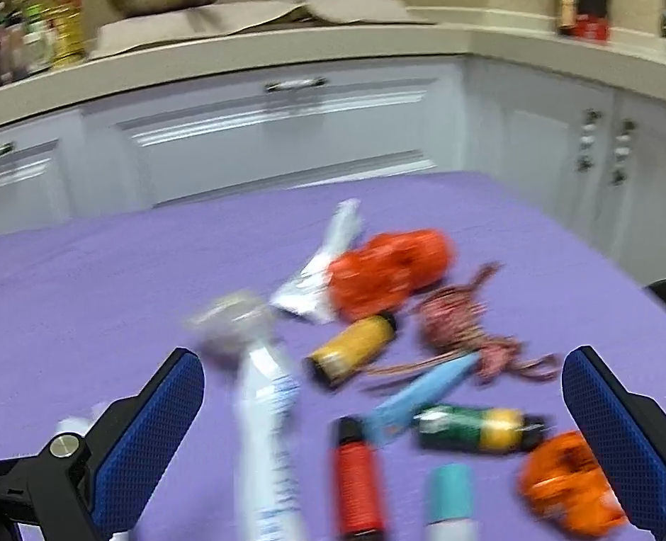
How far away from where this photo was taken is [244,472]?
0.606 feet

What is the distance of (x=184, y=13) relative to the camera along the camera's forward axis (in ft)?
2.53

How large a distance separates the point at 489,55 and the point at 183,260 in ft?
2.50

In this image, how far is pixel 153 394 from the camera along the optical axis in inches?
3.64

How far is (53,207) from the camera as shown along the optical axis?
67.8cm

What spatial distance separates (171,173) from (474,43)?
68.8 cm

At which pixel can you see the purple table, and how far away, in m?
(28, 311), 0.332 m

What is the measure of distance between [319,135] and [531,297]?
0.63m

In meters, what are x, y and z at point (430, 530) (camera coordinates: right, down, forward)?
(0.041, 0.121, 0.172)

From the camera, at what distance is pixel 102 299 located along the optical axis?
1.133ft

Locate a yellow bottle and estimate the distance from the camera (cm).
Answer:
(352, 348), 26.1 cm

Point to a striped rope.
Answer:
[455,322]

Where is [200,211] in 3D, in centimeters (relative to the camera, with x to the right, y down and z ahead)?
(-15.2, -6.5, 48.0)

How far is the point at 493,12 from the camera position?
905 millimetres

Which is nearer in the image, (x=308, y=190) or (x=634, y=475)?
(x=634, y=475)

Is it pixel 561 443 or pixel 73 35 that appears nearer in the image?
pixel 561 443

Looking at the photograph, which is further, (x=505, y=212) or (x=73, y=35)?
(x=73, y=35)

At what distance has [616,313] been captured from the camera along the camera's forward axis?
0.937 ft

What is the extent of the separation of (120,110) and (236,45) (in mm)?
233

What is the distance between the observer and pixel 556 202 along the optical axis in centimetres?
78.3

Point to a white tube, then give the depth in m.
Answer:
(268,452), 0.191 m

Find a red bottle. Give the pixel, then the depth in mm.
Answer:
(358, 481), 184 mm
